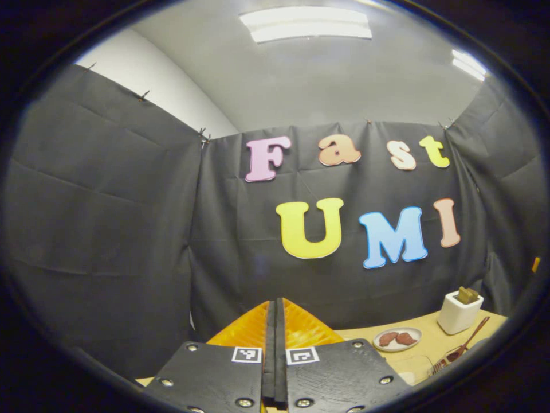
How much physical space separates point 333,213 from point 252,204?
44.3 centimetres

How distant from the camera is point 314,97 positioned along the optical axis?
211.0 cm

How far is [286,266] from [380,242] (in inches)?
19.18

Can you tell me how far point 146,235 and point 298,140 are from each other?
3.601 feet

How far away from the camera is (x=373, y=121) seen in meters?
1.023

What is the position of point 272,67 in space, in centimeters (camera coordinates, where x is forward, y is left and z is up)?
(170.9, 2.7, 201.2)

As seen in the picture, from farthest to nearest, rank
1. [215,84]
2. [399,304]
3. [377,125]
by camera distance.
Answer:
[215,84], [377,125], [399,304]

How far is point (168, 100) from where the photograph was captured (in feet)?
4.653

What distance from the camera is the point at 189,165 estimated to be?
114.6 cm

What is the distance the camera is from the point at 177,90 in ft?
5.061

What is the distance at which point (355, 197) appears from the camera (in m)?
0.887

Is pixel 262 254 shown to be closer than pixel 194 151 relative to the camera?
Yes

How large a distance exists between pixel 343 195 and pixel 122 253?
3.735ft

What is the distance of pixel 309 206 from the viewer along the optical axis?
93.7 cm

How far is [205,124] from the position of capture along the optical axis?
6.788 feet

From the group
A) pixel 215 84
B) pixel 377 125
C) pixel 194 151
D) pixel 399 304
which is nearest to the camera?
pixel 399 304

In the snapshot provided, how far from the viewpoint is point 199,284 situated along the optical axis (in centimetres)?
92.3

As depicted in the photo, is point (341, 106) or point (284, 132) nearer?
point (284, 132)

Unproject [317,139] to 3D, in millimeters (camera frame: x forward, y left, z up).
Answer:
(1081, -269, 489)

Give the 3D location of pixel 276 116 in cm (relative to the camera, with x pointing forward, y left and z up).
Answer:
(261.6, -2.2, 162.9)

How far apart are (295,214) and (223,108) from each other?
2.651 m

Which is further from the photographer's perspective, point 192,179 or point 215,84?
point 215,84

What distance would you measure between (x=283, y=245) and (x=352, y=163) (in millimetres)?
643
